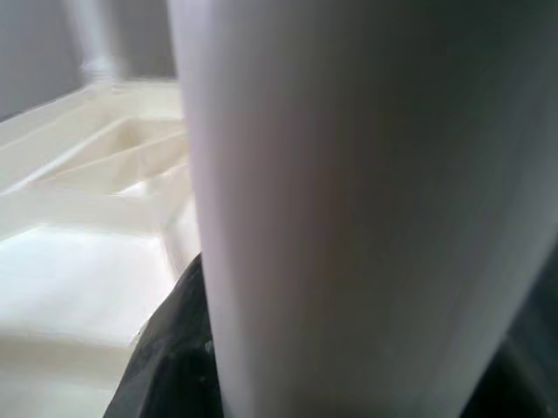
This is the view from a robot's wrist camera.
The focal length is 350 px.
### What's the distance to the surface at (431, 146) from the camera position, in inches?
1.8

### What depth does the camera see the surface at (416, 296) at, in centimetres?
5.6

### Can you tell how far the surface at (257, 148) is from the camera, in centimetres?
5.0

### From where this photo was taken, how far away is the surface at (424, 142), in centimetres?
4.6

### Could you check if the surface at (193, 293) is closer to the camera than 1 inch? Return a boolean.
False

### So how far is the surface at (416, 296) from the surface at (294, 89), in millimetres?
37

